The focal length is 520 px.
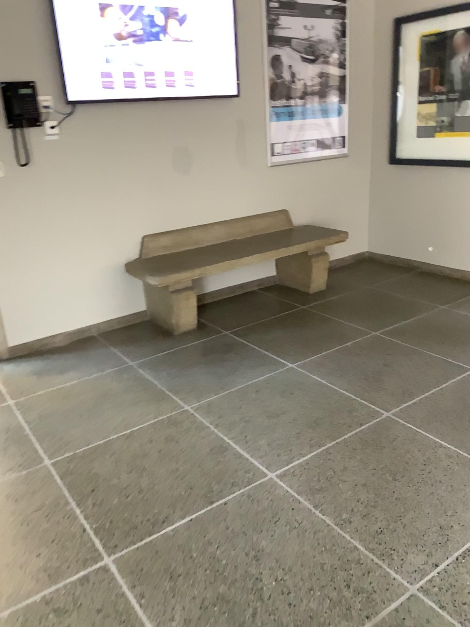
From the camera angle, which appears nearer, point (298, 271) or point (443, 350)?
point (443, 350)

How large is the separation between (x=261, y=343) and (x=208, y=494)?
144cm

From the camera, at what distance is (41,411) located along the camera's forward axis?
2.66m

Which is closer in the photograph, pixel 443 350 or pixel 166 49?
pixel 443 350

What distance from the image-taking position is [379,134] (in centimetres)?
458

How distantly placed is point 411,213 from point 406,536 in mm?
3331

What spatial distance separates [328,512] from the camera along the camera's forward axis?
6.15 feet

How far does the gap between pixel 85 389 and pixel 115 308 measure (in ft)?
3.24

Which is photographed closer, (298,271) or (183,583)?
(183,583)

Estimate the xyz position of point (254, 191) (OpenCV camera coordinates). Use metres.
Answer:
(0.16, -0.92, 4.17)

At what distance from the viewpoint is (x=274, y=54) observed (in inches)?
155

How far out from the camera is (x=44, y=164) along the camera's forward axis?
320cm

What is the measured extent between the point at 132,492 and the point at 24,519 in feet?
1.29

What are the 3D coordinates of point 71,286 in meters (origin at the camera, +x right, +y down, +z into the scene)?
(-1.09, -0.13, 3.50)

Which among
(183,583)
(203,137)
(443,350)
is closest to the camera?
(183,583)

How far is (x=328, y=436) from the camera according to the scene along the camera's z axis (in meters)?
2.31

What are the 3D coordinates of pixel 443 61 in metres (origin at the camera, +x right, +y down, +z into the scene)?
(1.58, -1.85, 3.94)

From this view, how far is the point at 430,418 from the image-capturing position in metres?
2.38

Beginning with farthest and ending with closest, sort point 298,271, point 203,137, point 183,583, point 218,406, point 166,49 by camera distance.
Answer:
point 298,271, point 203,137, point 166,49, point 218,406, point 183,583

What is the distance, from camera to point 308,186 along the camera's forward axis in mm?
4461

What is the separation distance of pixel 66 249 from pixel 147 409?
1.36 meters

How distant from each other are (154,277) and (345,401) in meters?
1.53

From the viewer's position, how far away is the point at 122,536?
71.3 inches
